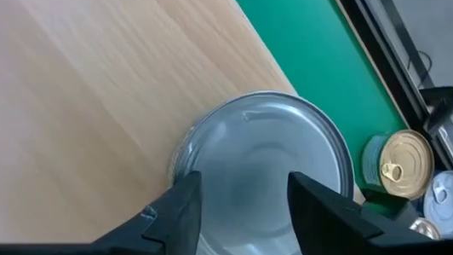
Question: In the camera view, is neither 'the gripper is left of the lid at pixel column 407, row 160' nor 'the lid is right of the gripper' false?
Answer: yes

Question: If the two vertical halves of the frame changed places, would the lid be found to the right of the centre line?
Answer: no

